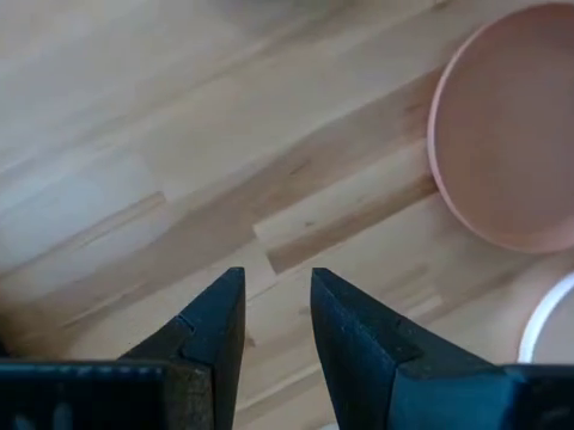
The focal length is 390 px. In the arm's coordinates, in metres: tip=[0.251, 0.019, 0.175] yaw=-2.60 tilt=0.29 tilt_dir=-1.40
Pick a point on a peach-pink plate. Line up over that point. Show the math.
Peach-pink plate: at (527, 133)
Going straight down, the gripper lands at: (235, 222)
Gap right in the picture: about 0.239 m
Gap up in the picture: about 0.072 m
Picture right, in the arm's axes = (cos(yaw), sin(yaw)) = (cos(-2.60), sin(-2.60)) = (-0.857, -0.516)
Picture up, in the arm's axes = (-sin(yaw), cos(yaw)) = (0.516, -0.857)
Move = gap right * picture right + gap up * picture up = 0.239 * (-0.857, -0.516) + 0.072 * (0.516, -0.857) = (-0.168, -0.185) m
Target = tip + move = (0.251, 0.019) + (-0.168, -0.185) = (0.083, -0.166) m
Length of the move = sqrt((-0.168)^2 + (-0.185)^2) = 0.250 m
Already lined up (within 0.02 m)? 0.250 >= 0.02, so no
